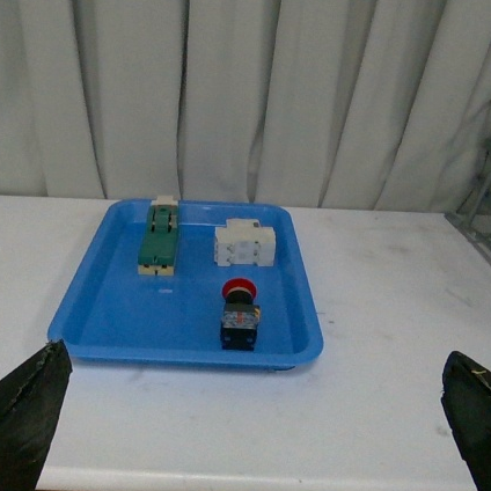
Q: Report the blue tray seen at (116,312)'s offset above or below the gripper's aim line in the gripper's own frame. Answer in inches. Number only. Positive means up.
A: -9.7
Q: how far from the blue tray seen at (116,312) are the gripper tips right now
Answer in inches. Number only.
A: 16.9
